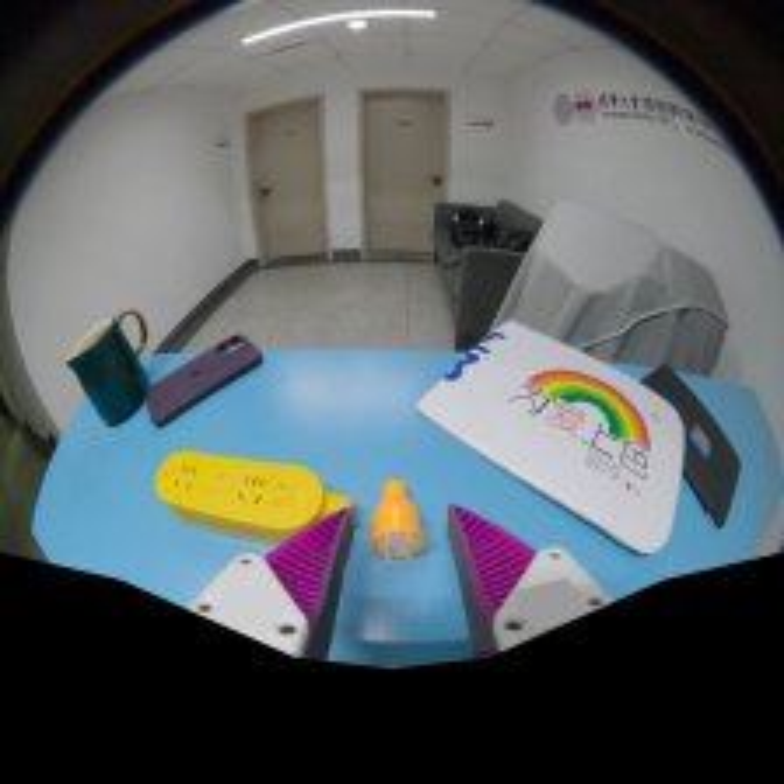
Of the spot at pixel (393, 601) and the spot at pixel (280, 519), the spot at pixel (280, 519) is higher.
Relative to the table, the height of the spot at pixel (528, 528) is 0 mm.
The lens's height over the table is 218 mm.
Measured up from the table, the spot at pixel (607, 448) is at 16 mm.
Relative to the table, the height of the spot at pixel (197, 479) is 32 mm.
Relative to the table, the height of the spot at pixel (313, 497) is 32 mm.
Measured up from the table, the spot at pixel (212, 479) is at 32 mm.
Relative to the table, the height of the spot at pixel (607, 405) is 17 mm.
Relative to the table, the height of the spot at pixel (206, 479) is 32 mm.
